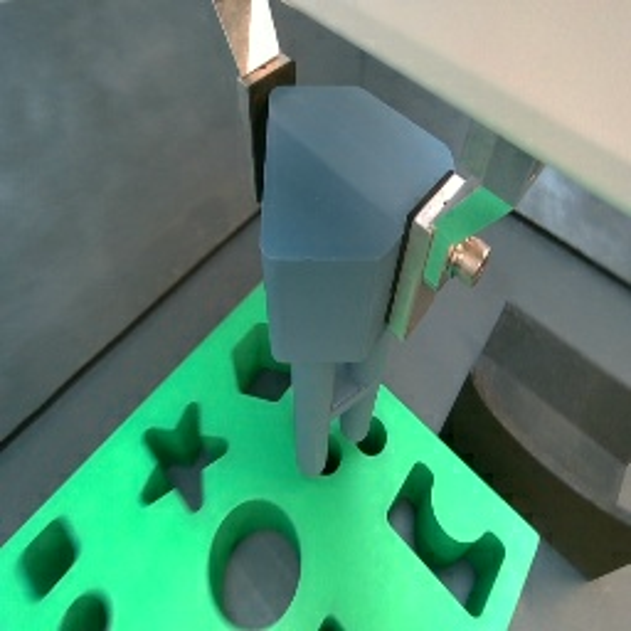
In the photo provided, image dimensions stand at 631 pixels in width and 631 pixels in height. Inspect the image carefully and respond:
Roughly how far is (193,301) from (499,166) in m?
0.312

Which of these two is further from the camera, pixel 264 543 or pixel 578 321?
pixel 578 321

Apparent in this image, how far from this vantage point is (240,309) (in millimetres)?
298

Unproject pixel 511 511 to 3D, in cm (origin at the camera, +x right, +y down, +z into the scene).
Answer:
(12.1, 8.7, 22.9)

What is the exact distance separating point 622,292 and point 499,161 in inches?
15.23

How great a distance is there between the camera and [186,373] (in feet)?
0.887

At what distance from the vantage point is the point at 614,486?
280 millimetres

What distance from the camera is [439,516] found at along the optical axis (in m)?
0.227

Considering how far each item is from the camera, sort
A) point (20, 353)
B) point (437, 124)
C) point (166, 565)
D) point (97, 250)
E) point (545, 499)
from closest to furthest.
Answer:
point (166, 565) < point (545, 499) < point (20, 353) < point (97, 250) < point (437, 124)

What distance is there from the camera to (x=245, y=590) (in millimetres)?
247

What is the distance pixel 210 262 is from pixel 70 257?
0.403 feet

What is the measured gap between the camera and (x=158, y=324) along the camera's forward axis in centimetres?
35.2

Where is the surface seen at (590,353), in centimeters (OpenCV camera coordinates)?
(25.2, 2.4, 34.1)

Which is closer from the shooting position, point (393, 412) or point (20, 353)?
point (393, 412)

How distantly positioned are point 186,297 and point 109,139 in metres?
0.121

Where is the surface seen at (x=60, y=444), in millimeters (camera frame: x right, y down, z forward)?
(-192, 74, 296)

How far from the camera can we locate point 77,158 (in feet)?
1.036

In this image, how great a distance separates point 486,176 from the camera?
3.86 inches

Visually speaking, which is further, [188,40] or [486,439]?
[188,40]

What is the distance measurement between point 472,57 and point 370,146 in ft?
0.246

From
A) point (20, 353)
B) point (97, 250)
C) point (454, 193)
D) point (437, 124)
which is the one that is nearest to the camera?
point (454, 193)

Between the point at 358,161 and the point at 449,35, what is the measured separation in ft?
0.224

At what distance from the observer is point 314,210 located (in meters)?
0.120
